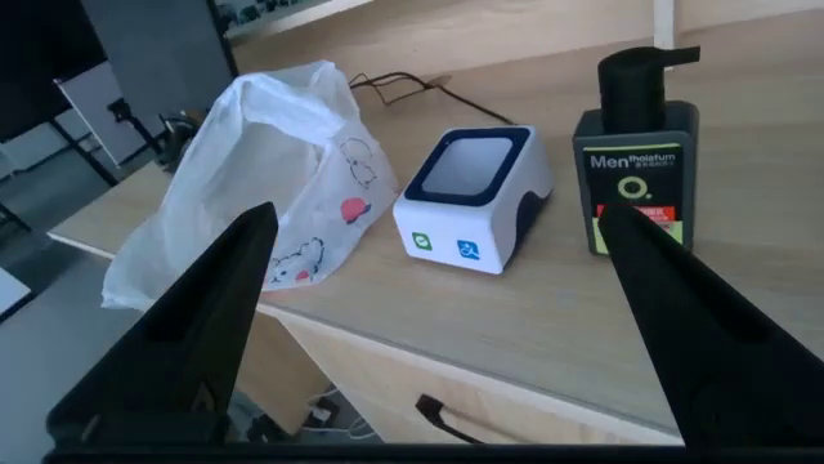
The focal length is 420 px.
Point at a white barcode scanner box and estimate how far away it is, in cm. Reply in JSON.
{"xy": [470, 201], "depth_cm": 30.8}
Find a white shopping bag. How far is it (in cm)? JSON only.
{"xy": [285, 150], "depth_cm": 59.7}
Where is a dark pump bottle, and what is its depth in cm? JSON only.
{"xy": [636, 135], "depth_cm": 22.6}
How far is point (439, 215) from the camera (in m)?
0.318
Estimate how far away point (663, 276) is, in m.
0.092
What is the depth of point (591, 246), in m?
0.298
